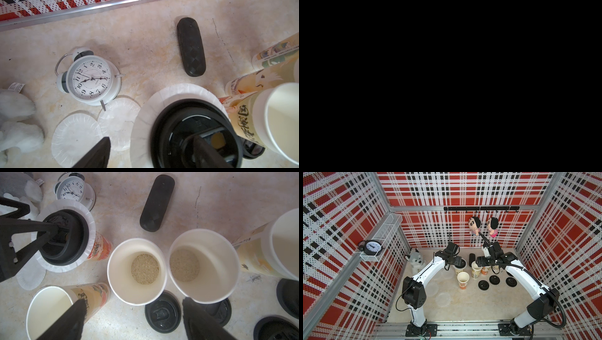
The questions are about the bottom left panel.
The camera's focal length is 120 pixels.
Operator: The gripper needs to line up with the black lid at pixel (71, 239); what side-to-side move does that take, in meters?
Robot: 0.094 m to the left
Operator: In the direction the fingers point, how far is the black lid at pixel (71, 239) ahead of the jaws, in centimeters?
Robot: Roughly 9.9 cm
